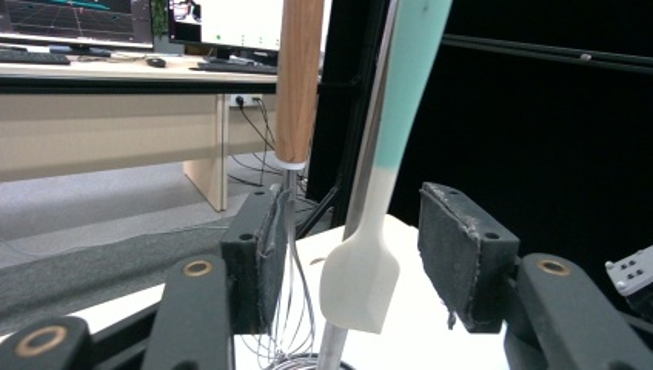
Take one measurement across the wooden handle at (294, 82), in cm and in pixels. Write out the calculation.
Physical span ≈ 1.8 cm
Edges: (277, 82), (315, 84)
Apparent span = √((315 - 277)² + (84 - 82)²) = 38 px
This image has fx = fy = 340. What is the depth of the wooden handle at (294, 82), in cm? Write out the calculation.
Depth = focal length · physical span / apparent span = 340 · 1.8 / 38 = 16.1 cm
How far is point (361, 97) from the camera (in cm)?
145.3
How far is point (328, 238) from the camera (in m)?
0.632
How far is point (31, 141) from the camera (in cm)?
123.4
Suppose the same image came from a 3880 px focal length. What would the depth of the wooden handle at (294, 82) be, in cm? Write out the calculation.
Depth = focal length · physical span / apparent span = 3880 · 1.8 / 38 = 183.8 cm
